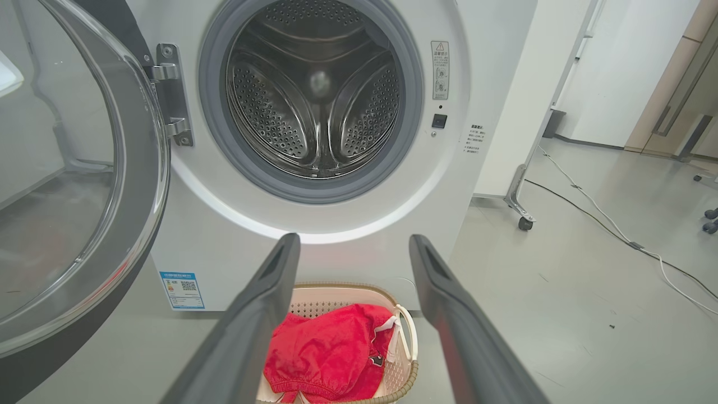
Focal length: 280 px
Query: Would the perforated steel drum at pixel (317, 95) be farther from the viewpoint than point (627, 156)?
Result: nope
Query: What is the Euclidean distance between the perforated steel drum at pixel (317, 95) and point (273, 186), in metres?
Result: approximately 0.354 metres
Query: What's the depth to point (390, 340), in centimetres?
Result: approximately 49.4 centimetres
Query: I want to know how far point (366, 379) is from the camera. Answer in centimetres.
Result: approximately 47.9 centimetres
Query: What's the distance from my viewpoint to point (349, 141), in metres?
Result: approximately 0.769 metres
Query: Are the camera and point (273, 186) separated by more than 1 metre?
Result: nope
